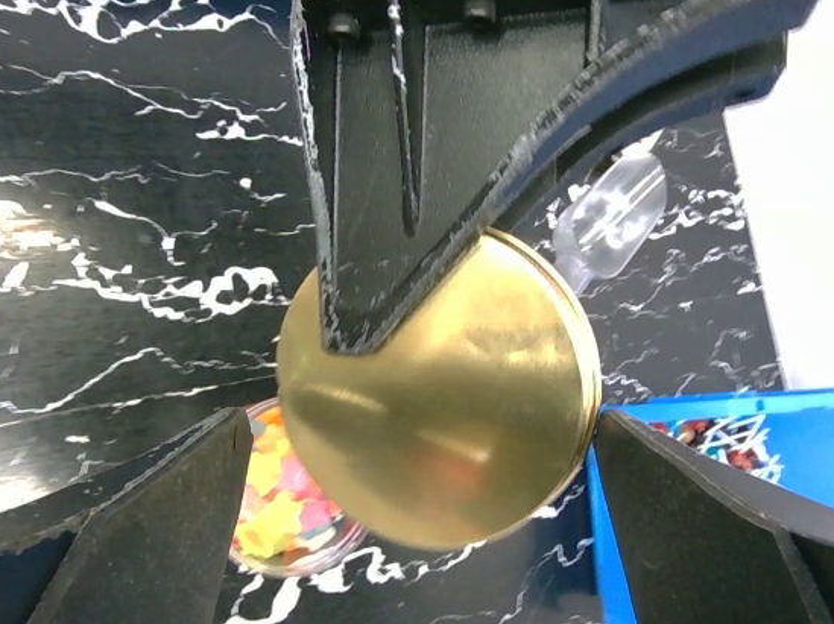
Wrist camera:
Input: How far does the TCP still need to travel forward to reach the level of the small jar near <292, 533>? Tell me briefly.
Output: Something like 3.6 centimeters.
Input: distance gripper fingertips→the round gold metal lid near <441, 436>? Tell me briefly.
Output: Close to 0.8 centimeters.
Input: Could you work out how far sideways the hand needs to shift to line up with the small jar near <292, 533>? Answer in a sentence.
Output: I'd say 6.5 centimeters to the left.
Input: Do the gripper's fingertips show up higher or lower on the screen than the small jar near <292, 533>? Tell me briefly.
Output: In the frame, the gripper's fingertips appear higher than the small jar near <292, 533>.
